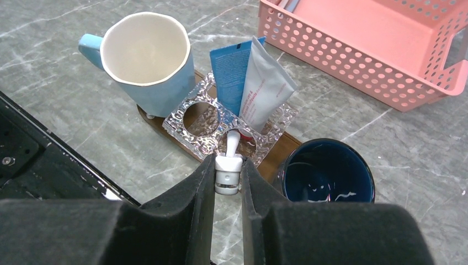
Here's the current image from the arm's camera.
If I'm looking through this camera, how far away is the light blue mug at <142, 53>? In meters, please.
0.262 m.
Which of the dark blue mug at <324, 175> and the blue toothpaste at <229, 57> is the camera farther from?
The dark blue mug.
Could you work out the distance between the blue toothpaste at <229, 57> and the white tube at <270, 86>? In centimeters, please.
4.0 cm.
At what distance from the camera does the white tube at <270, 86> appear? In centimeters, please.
18.8 cm.
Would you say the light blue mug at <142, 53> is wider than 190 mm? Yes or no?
No.
